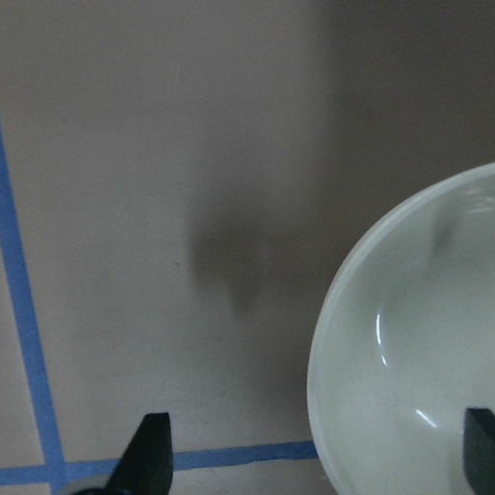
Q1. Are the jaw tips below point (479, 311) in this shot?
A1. Yes.

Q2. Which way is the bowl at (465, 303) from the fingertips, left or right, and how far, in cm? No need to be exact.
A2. Measured left/right from the fingertips, the bowl at (465, 303) sits 8 cm right.

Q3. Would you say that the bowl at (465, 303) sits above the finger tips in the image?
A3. Yes.

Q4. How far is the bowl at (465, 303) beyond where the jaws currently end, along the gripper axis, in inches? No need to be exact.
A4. The along-axis distance from the fingertips to the bowl at (465, 303) works out to 3 in.

